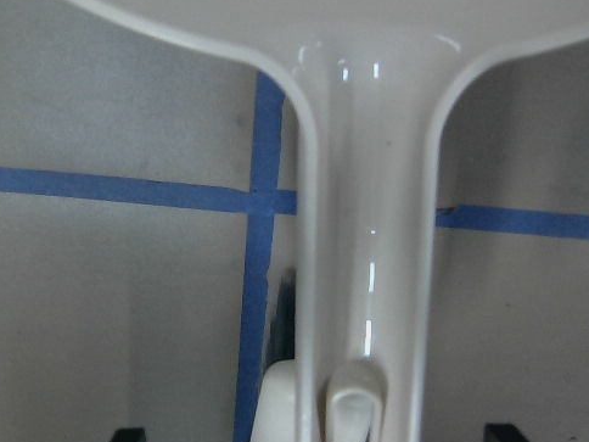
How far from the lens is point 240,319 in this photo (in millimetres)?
228

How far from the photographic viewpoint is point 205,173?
0.20 meters

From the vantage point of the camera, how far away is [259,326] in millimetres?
230

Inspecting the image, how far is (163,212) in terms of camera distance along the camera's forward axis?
8.10 inches

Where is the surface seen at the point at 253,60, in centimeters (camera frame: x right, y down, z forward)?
(-0.8, -3.2, 11.4)

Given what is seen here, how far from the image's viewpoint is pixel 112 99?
18.6 cm

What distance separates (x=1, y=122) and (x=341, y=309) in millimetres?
131

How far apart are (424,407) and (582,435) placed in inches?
2.97

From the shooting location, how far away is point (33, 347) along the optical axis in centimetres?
23.6

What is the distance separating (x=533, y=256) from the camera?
21.4 cm

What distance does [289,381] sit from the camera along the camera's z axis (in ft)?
0.60

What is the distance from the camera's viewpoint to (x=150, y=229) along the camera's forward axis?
0.21 m

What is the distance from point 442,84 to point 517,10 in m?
0.03

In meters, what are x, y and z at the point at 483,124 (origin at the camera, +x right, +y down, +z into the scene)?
(0.062, -0.032, 0.191)

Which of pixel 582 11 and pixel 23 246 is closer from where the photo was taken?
pixel 582 11

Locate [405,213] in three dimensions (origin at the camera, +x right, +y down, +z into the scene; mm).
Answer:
(34, -2, 176)

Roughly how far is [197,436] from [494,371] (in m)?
0.14

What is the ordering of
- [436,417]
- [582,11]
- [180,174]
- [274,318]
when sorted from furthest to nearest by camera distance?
[436,417] → [274,318] → [180,174] → [582,11]

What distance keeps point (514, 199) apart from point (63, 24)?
0.529 feet

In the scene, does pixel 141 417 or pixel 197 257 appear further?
pixel 141 417

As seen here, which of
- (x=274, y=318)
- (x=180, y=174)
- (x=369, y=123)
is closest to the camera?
(x=369, y=123)

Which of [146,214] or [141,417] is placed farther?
[141,417]
